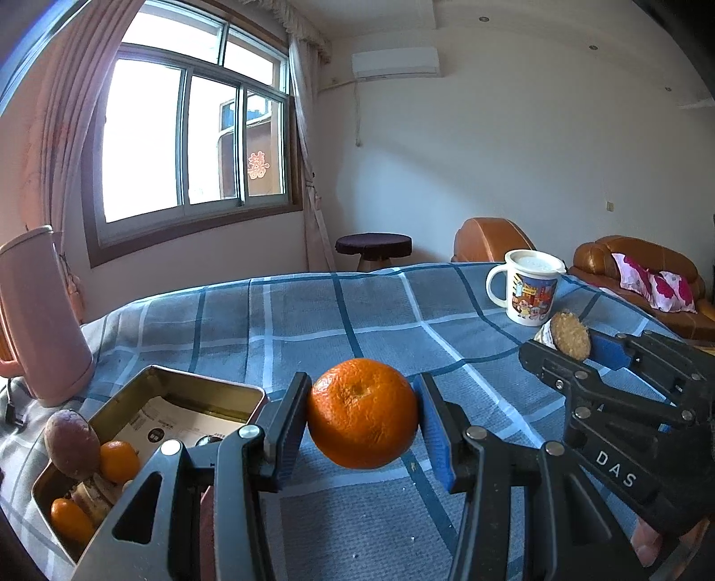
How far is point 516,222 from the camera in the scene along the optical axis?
2.12 meters

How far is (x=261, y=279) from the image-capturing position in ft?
1.32

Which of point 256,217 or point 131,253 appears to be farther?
point 256,217

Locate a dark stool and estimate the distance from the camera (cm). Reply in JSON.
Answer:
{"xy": [373, 246], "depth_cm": 202.9}

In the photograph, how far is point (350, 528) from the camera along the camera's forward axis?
0.13 metres

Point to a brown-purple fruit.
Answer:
(72, 438)

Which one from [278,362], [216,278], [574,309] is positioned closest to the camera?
[278,362]

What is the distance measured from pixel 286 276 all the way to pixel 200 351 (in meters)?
0.17

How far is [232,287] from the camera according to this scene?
1.261 ft

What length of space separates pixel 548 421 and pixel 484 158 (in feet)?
8.12

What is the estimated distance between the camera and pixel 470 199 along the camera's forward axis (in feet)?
7.15

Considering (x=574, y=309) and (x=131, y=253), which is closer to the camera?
(x=574, y=309)

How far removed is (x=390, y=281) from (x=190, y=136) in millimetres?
1555

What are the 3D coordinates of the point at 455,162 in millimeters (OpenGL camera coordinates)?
(845, 1290, -2085)

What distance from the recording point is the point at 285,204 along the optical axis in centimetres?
207.8

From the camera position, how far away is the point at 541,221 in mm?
2036

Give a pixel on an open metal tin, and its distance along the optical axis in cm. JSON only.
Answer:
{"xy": [179, 389], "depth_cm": 22.0}

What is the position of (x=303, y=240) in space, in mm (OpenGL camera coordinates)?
(-514, 618, -2418)

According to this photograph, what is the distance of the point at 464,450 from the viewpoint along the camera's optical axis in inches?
2.82

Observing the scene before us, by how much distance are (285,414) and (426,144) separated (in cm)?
258.0
